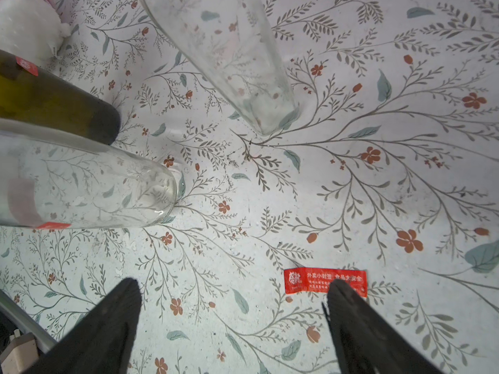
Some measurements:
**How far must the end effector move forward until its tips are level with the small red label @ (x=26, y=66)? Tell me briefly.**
228 mm in the pointing direction.

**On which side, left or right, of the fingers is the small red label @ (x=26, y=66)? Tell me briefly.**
Left for the small red label @ (x=26, y=66).

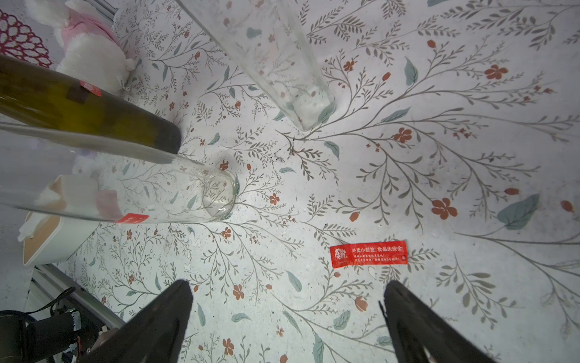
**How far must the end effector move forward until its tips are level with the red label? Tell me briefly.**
94 mm in the pointing direction.

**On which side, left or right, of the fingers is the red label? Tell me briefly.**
Right for the red label.

